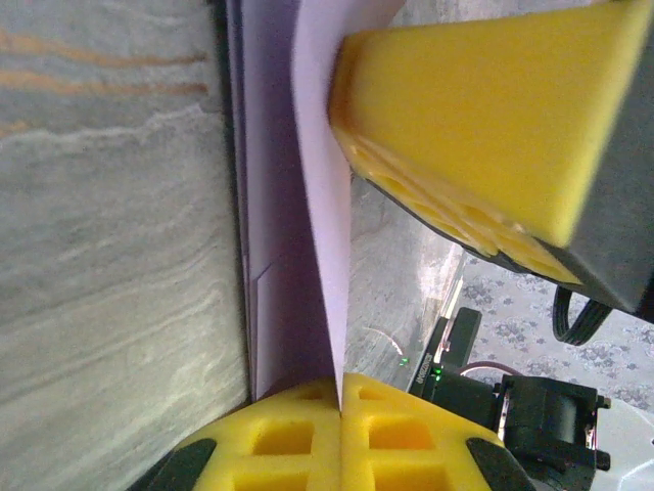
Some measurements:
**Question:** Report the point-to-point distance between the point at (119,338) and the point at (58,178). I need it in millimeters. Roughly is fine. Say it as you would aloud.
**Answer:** twenty millimetres

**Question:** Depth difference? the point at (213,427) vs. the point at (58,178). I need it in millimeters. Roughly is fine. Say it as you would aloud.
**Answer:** thirty-one millimetres

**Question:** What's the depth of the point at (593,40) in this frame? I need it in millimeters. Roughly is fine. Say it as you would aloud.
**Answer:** fifty-three millimetres

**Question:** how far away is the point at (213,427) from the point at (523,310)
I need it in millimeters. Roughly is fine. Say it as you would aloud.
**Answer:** six hundred seventy-two millimetres

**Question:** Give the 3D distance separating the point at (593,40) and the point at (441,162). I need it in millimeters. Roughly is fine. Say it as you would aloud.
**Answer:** twenty-five millimetres

